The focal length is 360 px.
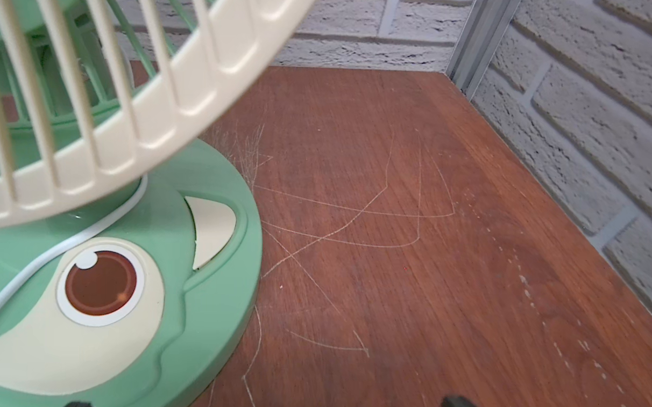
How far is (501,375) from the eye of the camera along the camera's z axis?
20.4 centimetres

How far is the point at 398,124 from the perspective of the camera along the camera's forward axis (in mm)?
362

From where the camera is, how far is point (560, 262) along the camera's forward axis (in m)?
0.273

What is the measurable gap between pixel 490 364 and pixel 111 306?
0.199 m

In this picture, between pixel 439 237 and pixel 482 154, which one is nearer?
pixel 439 237

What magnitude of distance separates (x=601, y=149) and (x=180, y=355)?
38.1cm

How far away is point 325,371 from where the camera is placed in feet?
0.596

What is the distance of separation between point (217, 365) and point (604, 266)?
0.267 meters

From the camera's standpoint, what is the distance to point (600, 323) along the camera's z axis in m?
0.244

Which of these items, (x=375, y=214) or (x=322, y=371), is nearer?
(x=322, y=371)

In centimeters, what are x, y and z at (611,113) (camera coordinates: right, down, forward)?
(23.8, -7.1, 35.2)

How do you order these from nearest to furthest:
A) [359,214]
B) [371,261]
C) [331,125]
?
[371,261] → [359,214] → [331,125]

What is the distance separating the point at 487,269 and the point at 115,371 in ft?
0.745

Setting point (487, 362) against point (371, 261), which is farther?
point (371, 261)

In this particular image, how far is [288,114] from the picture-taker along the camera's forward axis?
345 millimetres

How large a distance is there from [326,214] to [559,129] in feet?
0.907

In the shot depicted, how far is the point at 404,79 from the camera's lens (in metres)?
0.427

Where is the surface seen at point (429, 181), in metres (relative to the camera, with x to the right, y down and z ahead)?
(0.080, -0.016, 0.310)

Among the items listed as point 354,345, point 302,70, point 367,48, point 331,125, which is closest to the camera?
point 354,345

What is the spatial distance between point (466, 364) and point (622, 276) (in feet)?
0.680

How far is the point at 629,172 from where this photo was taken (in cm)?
33.6

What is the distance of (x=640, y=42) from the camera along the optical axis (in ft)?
1.089

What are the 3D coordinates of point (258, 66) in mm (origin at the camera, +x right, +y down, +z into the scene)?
(-16, -29, 83)
